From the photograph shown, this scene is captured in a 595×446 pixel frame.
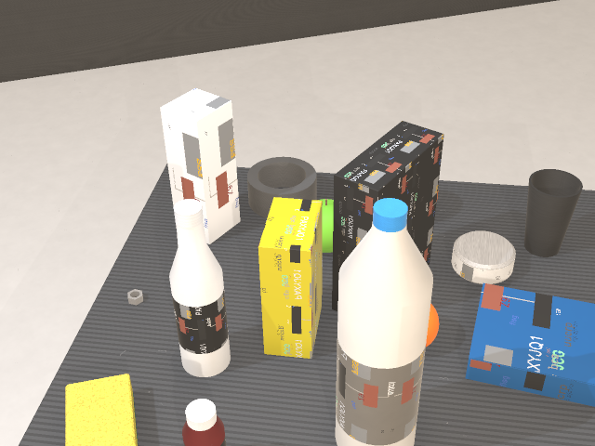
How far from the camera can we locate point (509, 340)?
92.5cm

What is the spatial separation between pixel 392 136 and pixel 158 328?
0.39 m

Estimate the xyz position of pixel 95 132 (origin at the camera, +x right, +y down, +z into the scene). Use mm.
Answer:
(-848, -380, 3232)

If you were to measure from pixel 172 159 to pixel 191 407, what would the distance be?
42.9 cm

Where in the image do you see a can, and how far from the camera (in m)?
[483,257], 1.052 m

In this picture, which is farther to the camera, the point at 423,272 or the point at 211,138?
the point at 211,138

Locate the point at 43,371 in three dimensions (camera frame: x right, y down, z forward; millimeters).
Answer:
(-710, 414, 2152)

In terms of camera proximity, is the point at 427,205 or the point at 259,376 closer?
the point at 259,376

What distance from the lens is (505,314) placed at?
37.84 inches

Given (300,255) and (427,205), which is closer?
(300,255)

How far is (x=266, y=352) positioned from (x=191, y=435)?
209 mm

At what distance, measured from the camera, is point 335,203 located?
3.021ft

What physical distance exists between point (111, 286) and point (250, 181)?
0.27 meters

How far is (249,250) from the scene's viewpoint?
3.703ft

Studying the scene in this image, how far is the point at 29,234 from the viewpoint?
8.741 feet

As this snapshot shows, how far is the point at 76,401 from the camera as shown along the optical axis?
0.86m

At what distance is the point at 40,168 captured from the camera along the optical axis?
3.01 metres

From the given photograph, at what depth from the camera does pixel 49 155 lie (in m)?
3.09
